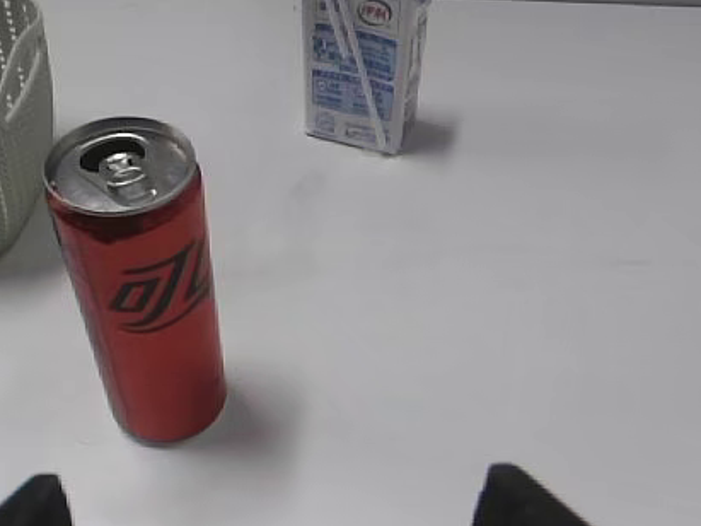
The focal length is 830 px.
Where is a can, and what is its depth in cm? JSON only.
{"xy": [121, 176], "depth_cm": 28.8}
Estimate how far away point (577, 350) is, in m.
0.409
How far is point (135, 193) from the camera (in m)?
0.283
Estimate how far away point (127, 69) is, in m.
0.587
